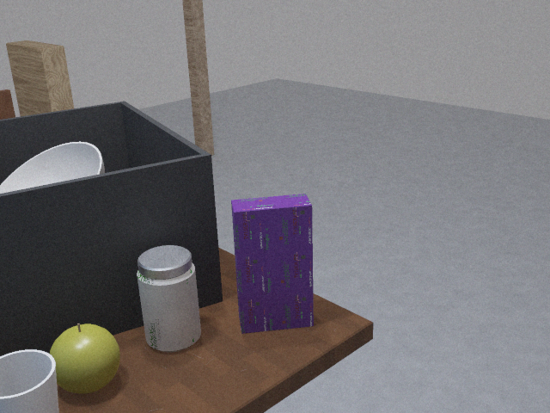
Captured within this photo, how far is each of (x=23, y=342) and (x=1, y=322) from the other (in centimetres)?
4.0

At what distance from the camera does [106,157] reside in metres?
1.105

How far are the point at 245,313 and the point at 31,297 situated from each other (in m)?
0.264

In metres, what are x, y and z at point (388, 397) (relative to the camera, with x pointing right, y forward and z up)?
(0.365, 1.943, -0.614)

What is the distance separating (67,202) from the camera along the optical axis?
700 millimetres

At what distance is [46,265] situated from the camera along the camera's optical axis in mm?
712

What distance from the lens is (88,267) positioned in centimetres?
73.9

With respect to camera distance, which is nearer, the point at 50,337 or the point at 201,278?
the point at 50,337

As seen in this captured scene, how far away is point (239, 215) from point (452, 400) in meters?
1.478

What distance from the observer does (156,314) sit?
2.373ft

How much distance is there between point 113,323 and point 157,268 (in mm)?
134

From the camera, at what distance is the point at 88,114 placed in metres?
1.063

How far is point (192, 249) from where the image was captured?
0.806m

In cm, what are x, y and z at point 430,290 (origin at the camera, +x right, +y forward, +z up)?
(65.0, 254.7, -35.2)

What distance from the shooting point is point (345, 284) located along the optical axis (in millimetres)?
2614
